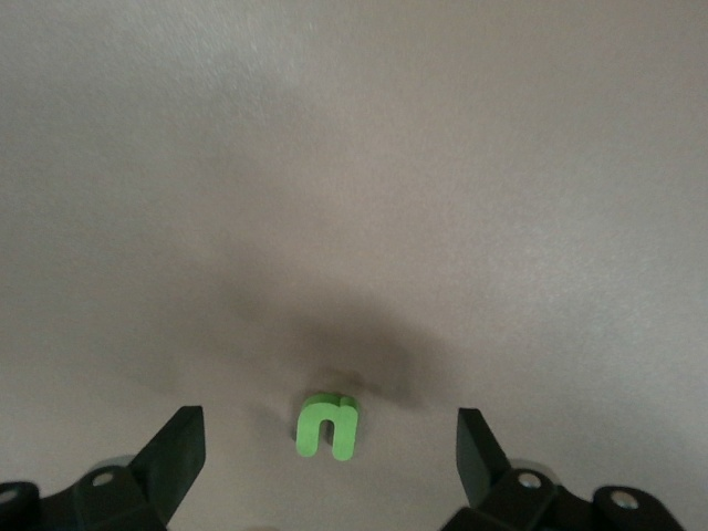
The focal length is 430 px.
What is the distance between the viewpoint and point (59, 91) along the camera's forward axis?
0.154m

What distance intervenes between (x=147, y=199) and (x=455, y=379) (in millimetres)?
138

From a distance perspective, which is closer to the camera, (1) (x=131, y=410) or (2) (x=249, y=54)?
(2) (x=249, y=54)

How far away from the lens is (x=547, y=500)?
0.319ft

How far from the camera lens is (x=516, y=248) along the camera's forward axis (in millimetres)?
162

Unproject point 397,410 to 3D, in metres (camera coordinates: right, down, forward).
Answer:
(0.016, 0.057, 0.174)

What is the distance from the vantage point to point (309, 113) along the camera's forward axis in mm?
154

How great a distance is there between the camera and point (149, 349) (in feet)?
0.558

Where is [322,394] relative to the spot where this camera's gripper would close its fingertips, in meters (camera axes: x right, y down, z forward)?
(-0.004, -0.012, 0.008)

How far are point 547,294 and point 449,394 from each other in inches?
2.15

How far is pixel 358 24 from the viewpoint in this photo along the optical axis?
149mm

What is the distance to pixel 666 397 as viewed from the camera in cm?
17.2

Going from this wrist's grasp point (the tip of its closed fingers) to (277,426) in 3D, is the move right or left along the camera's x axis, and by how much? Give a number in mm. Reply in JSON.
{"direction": "left", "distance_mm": 23}

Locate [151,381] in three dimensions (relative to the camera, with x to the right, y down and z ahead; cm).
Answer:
(-8.4, 4.5, 17.2)

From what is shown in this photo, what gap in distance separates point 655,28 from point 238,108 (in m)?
0.149

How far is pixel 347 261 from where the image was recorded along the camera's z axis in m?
0.163

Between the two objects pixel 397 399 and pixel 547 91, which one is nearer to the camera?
pixel 547 91

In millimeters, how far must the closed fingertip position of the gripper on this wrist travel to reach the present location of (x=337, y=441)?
7

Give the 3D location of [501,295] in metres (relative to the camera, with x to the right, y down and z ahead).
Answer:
(0.056, 0.010, 0.165)

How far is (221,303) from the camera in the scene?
0.547ft

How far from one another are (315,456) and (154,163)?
132mm

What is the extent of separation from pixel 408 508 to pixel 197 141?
17.1 cm

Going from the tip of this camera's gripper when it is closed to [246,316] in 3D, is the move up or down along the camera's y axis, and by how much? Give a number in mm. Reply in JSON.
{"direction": "up", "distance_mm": 44}

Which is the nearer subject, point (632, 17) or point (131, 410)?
point (632, 17)

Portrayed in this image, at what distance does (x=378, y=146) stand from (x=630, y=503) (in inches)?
4.97
